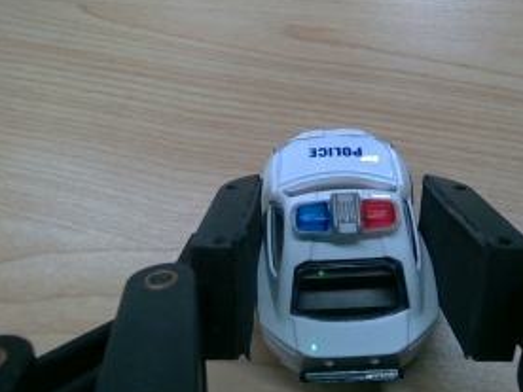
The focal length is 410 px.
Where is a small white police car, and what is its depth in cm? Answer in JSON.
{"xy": [347, 296], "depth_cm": 7.8}
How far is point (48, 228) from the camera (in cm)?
12.8
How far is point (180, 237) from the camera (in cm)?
12.4
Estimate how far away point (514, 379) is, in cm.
10.2
